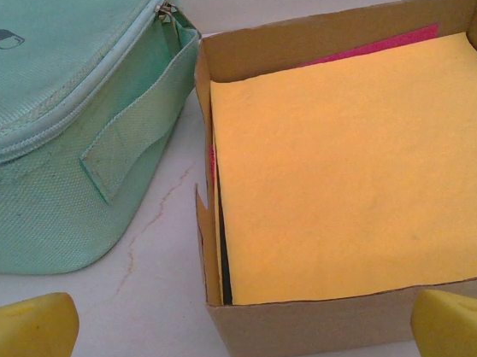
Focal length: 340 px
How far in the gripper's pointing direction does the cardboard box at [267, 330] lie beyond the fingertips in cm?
1.6 centimetres

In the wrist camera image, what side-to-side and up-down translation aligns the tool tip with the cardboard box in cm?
right: 0.9 centimetres, down: 2.7 centimetres

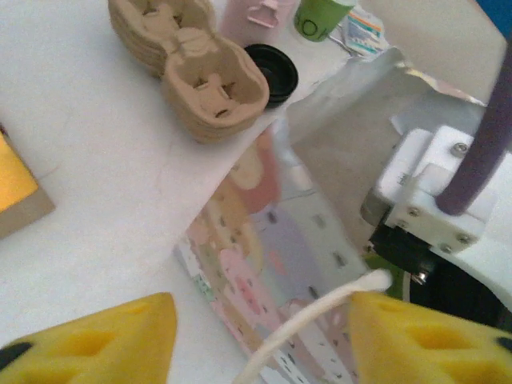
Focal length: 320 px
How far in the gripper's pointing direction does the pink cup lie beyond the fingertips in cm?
40.9 centimetres

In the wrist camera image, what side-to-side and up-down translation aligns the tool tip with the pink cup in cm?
left: 1.1 centimetres, up: 9.5 centimetres

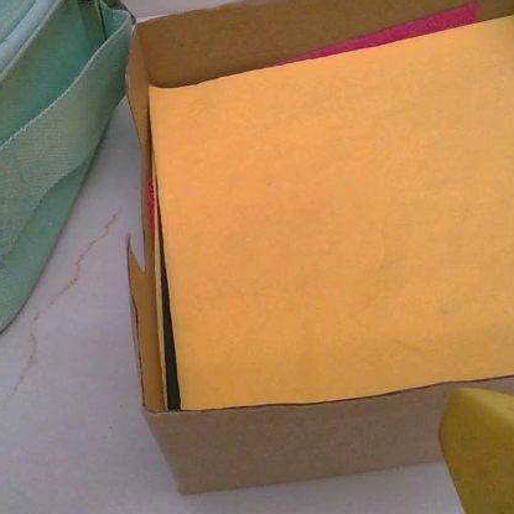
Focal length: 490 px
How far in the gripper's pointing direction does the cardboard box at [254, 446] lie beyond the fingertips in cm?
1.6 centimetres

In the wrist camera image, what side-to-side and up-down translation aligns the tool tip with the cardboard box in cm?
right: 1.5 centimetres, down: 2.6 centimetres

